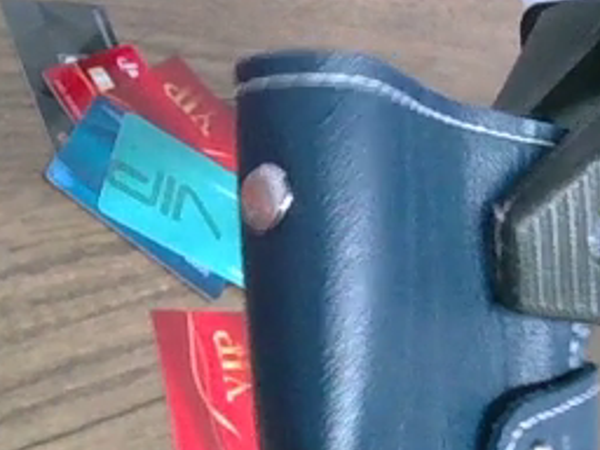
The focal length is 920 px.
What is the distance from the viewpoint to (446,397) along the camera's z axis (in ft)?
0.362

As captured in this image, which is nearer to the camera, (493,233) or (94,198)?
(493,233)

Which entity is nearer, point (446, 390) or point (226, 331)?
point (446, 390)

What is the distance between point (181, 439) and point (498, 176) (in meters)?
0.236

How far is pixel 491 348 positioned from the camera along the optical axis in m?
0.122

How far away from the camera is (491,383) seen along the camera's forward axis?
0.397 feet

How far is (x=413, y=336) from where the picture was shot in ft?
0.343

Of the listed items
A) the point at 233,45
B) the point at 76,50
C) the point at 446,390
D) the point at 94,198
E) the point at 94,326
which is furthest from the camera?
the point at 233,45

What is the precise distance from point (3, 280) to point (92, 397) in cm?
5.0

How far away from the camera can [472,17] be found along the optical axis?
68.6cm

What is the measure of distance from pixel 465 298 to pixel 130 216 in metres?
0.263

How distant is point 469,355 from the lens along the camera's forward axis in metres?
0.117

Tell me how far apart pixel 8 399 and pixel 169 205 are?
4.43 inches

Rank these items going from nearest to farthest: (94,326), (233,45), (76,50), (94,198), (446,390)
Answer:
(446,390) → (94,326) → (94,198) → (76,50) → (233,45)

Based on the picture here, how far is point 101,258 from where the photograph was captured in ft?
1.144

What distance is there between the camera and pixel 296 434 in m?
0.093

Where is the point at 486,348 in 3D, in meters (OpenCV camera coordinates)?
(0.025, 0.016, 0.121)

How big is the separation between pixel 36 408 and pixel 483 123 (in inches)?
8.79

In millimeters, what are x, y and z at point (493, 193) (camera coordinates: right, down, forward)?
(27, -4, 126)

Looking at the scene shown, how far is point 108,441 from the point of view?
31.5 centimetres

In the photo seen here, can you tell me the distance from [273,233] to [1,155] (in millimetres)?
266

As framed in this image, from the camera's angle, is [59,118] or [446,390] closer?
[446,390]

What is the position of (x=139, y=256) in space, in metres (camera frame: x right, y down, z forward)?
(-0.063, 0.012, 0.362)
